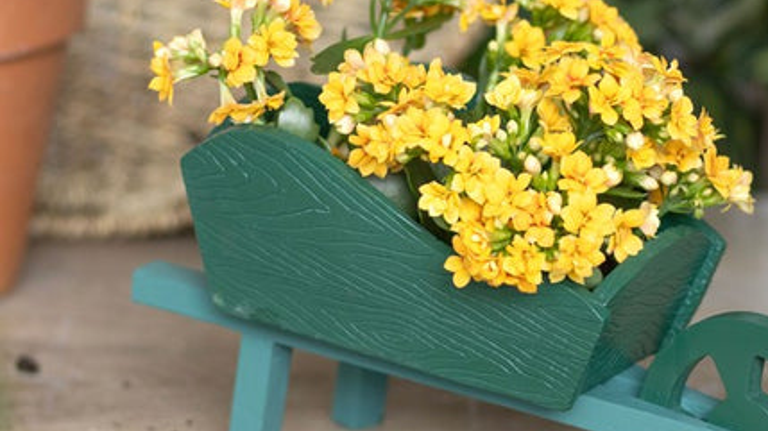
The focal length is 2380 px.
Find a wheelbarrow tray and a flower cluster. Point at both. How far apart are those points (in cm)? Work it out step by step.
Wheelbarrow tray: at (403, 281), depth ≈ 89.1 cm
Flower cluster: at (489, 135), depth ≈ 86.2 cm
Gap in the image plane ≈ 6.3 cm
Depth gap = 89.1 − 86.2 = 2.9 cm
Distance = √(gap in the image plane² + depth gap²) = √(6.3² + 2.9²) = 6.9 cm
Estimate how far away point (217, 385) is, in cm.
105.6
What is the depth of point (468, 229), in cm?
84.6
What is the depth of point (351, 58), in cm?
87.7
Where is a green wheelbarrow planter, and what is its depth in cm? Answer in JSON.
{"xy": [509, 340], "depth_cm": 88.2}
